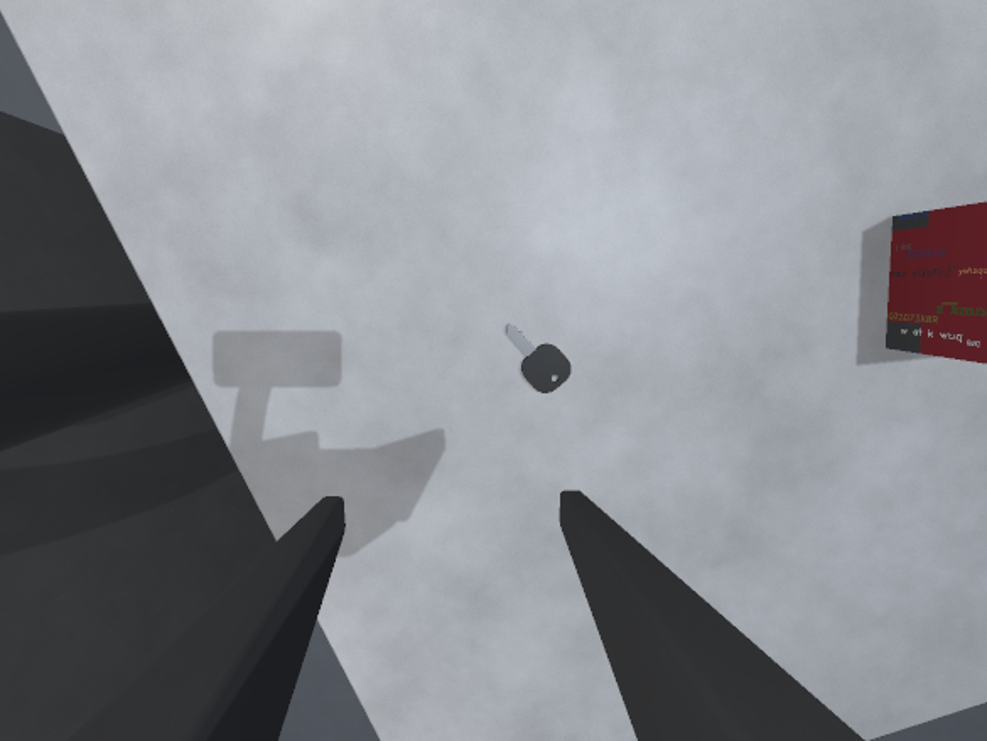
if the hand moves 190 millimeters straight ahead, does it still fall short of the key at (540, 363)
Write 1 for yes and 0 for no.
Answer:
0
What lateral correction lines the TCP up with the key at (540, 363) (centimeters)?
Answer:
right: 4.8
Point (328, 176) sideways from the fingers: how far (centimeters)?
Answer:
left: 6.1
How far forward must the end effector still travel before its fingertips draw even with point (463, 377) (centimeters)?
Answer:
12.1
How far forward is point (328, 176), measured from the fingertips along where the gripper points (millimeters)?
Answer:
127
